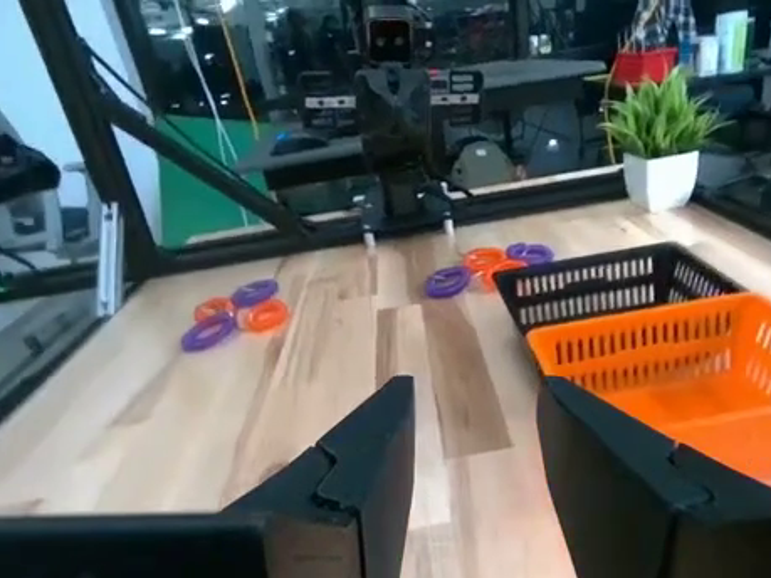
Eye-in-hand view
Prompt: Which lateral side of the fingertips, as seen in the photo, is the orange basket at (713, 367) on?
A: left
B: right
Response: B: right

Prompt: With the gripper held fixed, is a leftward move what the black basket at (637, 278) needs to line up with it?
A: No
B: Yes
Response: B: Yes

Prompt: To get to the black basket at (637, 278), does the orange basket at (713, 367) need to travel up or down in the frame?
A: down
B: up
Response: B: up

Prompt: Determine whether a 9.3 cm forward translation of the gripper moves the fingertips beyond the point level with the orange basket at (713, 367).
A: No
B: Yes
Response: A: No

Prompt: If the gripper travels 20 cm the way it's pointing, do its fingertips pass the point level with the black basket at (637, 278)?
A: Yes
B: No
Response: B: No

